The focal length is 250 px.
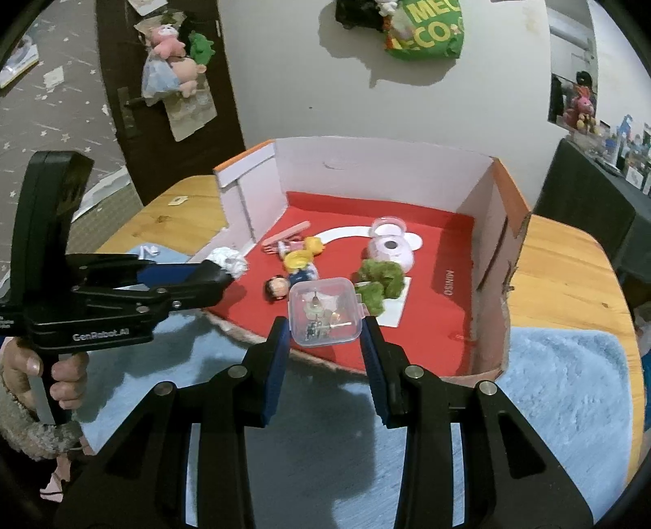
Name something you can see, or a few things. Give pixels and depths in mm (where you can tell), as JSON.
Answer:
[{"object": "small clear plastic case", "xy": [324, 311]}, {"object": "small doll", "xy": [277, 289], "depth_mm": 221}]

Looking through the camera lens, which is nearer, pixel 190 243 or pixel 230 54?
pixel 190 243

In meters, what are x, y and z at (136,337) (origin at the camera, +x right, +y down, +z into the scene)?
(-0.098, 0.041, 0.100)

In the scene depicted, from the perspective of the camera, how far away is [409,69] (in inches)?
33.38

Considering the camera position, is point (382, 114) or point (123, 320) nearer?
point (123, 320)

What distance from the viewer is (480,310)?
7.62 inches

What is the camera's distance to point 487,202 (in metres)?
0.236

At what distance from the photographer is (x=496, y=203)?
0.200 meters

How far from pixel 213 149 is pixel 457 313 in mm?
1524

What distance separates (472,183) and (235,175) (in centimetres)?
26.3

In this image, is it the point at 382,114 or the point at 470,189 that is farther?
the point at 382,114

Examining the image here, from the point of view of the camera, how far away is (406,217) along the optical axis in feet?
0.984

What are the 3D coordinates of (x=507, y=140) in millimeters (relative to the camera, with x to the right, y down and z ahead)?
(864, -559, 848)

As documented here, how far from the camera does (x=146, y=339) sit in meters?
0.105

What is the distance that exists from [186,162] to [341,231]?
1.243 metres

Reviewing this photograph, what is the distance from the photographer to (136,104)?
74.8 centimetres

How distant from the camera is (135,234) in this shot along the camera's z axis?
16.21 inches

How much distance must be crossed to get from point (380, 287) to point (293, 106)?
1.363 metres
